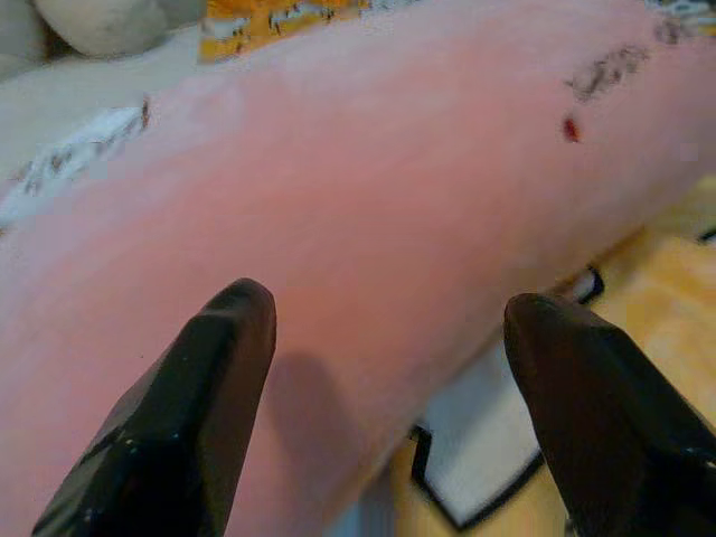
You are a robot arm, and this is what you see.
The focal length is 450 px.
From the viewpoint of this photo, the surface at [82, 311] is 6 inches away.
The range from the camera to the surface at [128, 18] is 35 inches.
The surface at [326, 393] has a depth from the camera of 5 inches.
